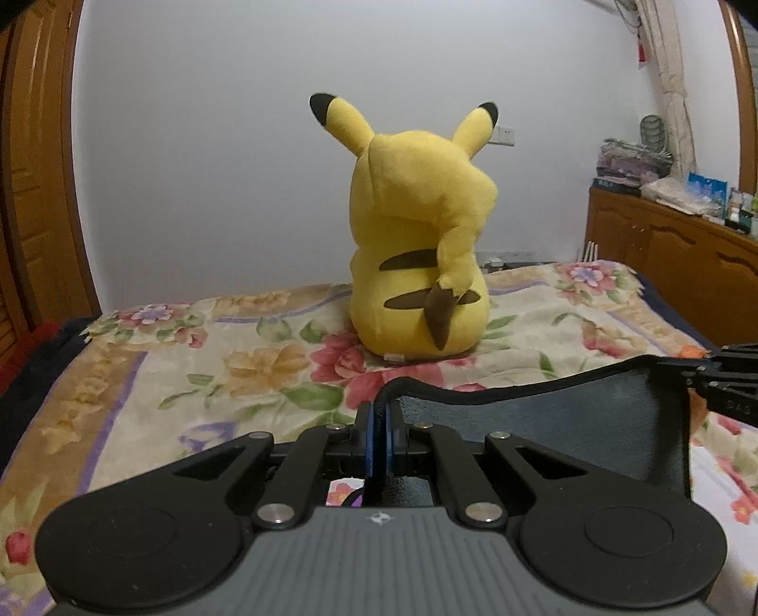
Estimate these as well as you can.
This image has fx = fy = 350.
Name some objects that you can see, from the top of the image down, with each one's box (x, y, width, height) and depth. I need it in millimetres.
yellow Pikachu plush toy: [310, 93, 187, 269]; 446 mm
white wall socket: [488, 124, 27, 22]; 1360 mm
stack of folded clothes: [593, 138, 80, 58]; 1288 mm
wooden door: [586, 193, 51, 72]; 1432 mm
wooden door: [638, 212, 69, 115]; 1086 mm

